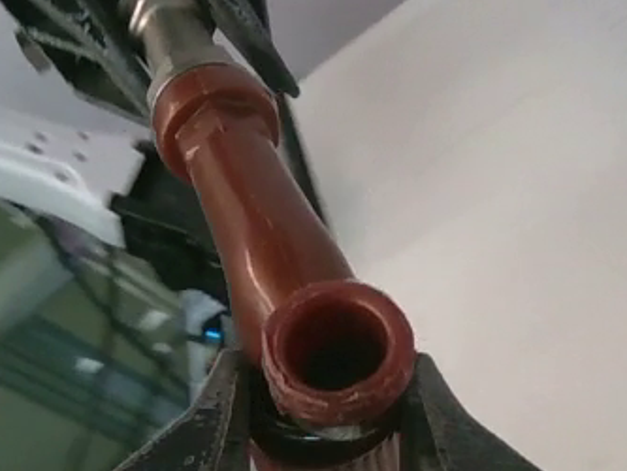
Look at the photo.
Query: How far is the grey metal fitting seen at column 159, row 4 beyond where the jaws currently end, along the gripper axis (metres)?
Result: 0.097 metres
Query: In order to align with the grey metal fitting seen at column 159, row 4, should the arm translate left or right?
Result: Left
